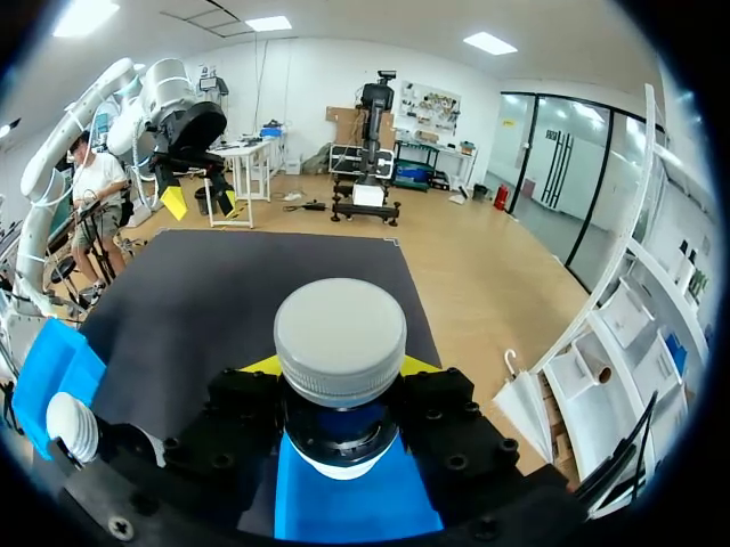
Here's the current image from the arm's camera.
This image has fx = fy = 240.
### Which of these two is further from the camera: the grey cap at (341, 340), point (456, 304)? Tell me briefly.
Point (456, 304) is further.

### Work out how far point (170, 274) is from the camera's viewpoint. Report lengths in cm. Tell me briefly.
41.2 centimetres, roughly.

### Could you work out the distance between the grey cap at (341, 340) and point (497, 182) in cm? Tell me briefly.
~476.4 centimetres

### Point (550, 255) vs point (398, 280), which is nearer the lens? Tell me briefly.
Point (398, 280), I think.

